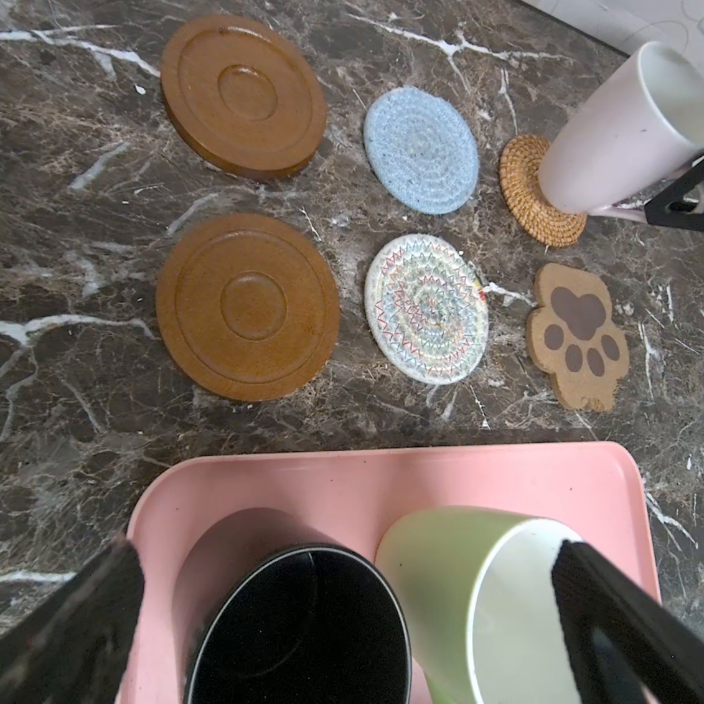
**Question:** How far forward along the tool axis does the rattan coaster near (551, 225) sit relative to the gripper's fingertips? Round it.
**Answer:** The rattan coaster near (551, 225) lies ahead of the gripper tips, along the gripper axis, by 32 centimeters.

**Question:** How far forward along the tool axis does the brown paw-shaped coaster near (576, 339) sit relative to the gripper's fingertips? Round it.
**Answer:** The brown paw-shaped coaster near (576, 339) lies ahead of the gripper tips, along the gripper axis, by 26 centimeters.

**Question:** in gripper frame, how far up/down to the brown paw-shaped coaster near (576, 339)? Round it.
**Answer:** In gripper coordinates, the vertical correction needed to align with the brown paw-shaped coaster near (576, 339) is 8 centimeters down.

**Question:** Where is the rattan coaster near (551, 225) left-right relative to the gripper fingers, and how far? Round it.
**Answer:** Relative to the jaws, the side-to-side position of the rattan coaster near (551, 225) is 19 centimeters right.

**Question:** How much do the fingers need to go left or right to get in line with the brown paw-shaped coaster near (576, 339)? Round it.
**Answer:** The lateral offset of the brown paw-shaped coaster near (576, 339) from the gripper fingertips is 20 centimeters right.

